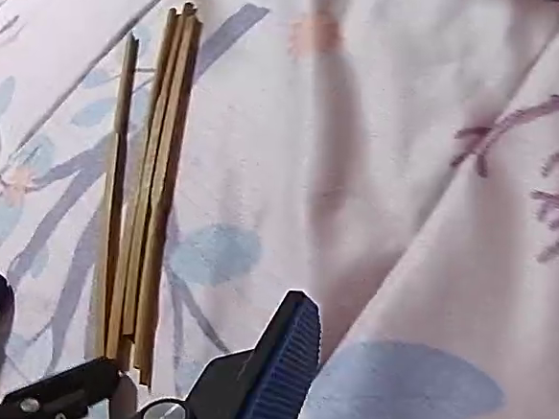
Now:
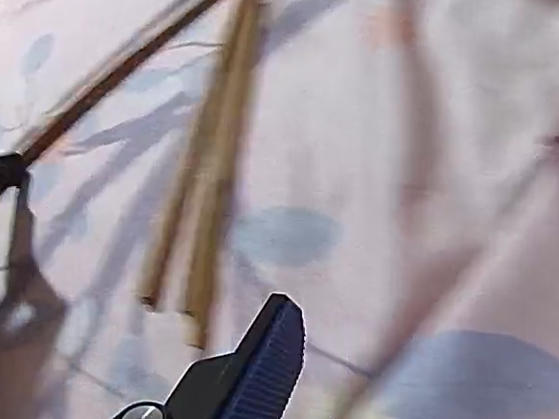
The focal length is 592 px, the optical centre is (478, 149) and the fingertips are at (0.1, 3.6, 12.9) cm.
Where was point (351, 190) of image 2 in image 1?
[272, 204]
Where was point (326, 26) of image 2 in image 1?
[254, 39]
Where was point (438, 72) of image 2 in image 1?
[358, 75]
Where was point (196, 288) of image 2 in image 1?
[140, 311]
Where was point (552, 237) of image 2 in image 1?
[466, 237]
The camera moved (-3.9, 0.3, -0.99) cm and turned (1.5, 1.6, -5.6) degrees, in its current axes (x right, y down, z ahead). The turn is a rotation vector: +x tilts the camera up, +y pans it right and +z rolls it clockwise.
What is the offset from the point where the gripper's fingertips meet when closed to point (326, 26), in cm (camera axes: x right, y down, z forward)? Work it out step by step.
Match in image 1: (254, 39)
Lens distortion: too large to triangulate
Depth by eye ≈ 29.4 cm
Right of the camera ≈ -7.9 cm
Down from the camera ≈ -6.3 cm
Offset = (right, down, depth) − fingertips = (-7.9, -6.3, 29.4) − (0.1, 3.6, 12.9) = (-8.0, -9.9, 16.5) cm
Between the fingers? no
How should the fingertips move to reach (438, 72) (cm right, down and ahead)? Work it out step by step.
Match in image 1: (358, 75)
Lens distortion: small
With the camera's turn undone = (358, 75) rotated by (-1.5, -1.6, 5.6) degrees = (348, 78)
Parallax in x = 348 − 438 = -90 px
Pixels from centre = 348 − 478 = -130 px
Depth = (focal length × move right − pixels from centre × move ahead) ÷ parallax = (592 × (-3.9) − (-130) × (-0.99)) ÷ (-90) = (-2308.8 − 128.7) ÷ (-90) = -2437.5 ÷ (-90) = 27.1 cm
Right of the camera = (x − centre x) × depth ÷ focal length = (438 − 478) × 27.1 ÷ 592 = -1.8 cm
Down from the camera = (y − centre y) × depth ÷ focal length = (72 − 149) × 27.1 ÷ 592 = -3.5 cm
Offset = (right, down, depth) − fingertips = (-1.8, -3.5, 27.1) − (0.1, 3.6, 12.9) = (-1.9, -7.1, 14.2) cm
Between the fingers? no
